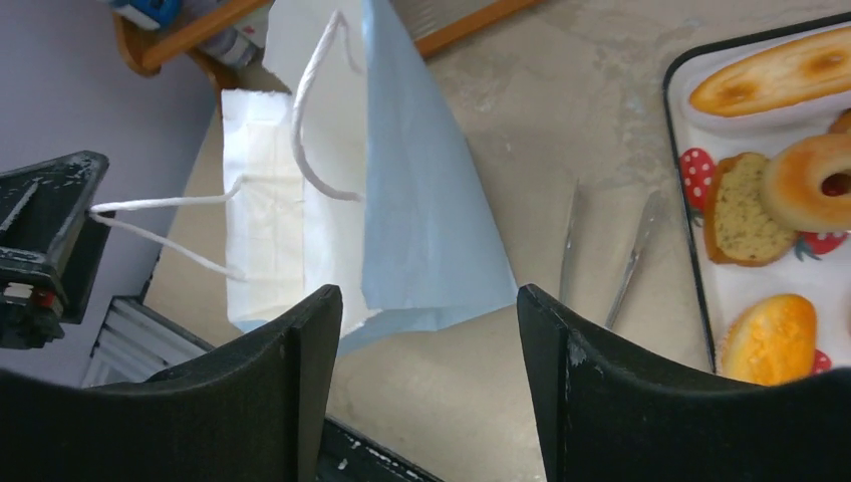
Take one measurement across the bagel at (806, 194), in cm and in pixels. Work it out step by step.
Actual size ≈ 8.0 cm
Opposite edges: (806, 139), (806, 232)
Apparent size = 232 - 139 = 93 px
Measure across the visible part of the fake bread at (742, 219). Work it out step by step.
Actual size ≈ 10.5 cm
Opposite edges: (720, 162), (760, 266)
Apparent size = √((760 - 720)² + (266 - 162)²) = 111 px
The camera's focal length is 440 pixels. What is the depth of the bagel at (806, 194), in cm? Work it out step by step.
Distance from the camera = focal length × actual size / apparent size = 440 × 8.0 / 93 = 37.8 cm
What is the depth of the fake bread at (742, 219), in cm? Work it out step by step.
Distance from the camera = focal length × actual size / apparent size = 440 × 10.5 / 111 = 41.6 cm
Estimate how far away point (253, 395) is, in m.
0.08
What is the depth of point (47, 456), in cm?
4.1
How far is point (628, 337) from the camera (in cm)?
44.2
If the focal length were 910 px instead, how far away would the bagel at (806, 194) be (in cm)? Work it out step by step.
Distance from the camera = focal length × actual size / apparent size = 910 × 8.0 / 93 = 78.3 cm
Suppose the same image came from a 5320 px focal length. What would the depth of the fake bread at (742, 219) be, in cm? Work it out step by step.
Distance from the camera = focal length × actual size / apparent size = 5320 × 10.5 / 111 = 503.2 cm
